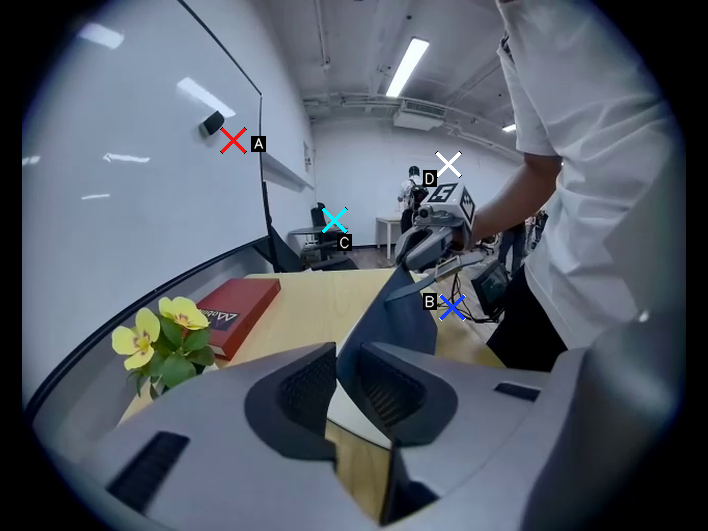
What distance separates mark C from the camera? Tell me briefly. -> It's roughly 351.8 centimeters from the lens.
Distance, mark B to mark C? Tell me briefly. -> Close to 344.6 centimeters.
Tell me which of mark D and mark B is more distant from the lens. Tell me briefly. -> Looks like mark D.
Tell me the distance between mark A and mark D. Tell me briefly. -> Roughly 446.0 centimeters in a straight line.
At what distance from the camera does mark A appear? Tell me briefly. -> About 45.7 centimeters.
